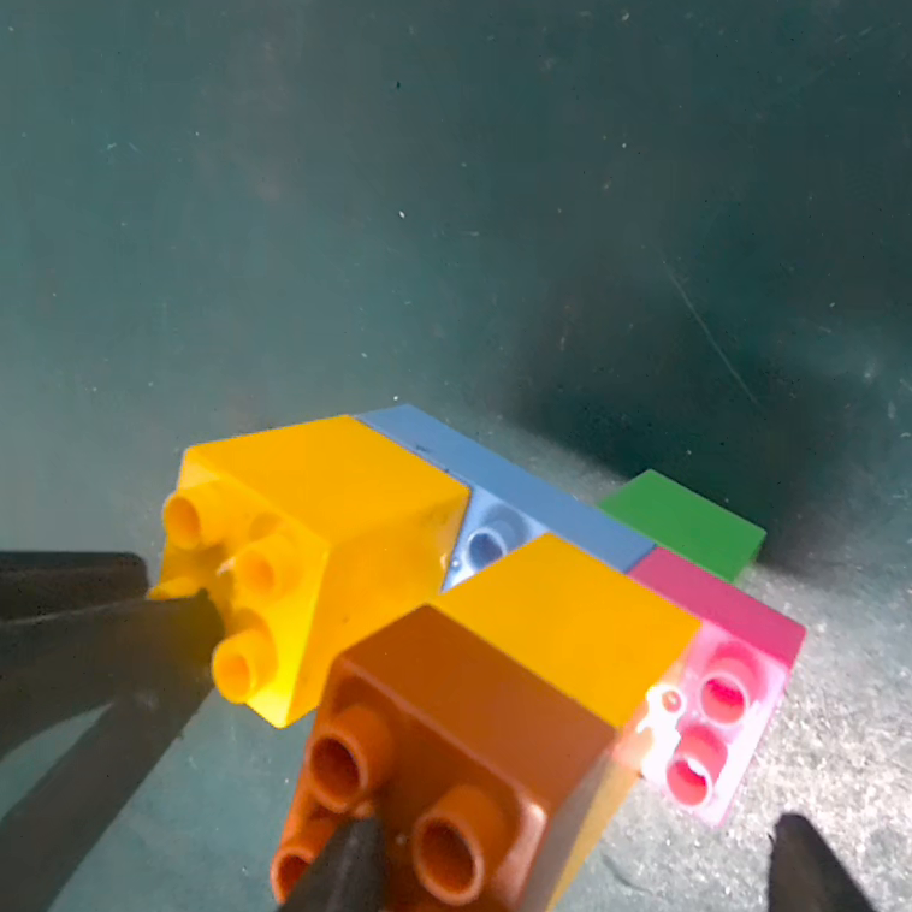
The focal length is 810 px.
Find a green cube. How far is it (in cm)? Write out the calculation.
Pixel: (652, 504)
Edge pixels: (620, 488), (753, 559)
Size in the image = √((753 - 620)² + (559 - 488)²) = 151 px
Actual size ≈ 2.9 cm
Depth = focal length · actual size / size in the image = 810 · 2.9 / 151 = 15.6 cm
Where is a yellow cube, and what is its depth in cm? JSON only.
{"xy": [308, 515], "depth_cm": 11.4}
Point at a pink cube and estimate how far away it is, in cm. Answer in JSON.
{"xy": [717, 700], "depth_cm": 12.1}
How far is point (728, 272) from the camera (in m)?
0.177
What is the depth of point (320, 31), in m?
0.211
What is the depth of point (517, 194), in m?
0.194
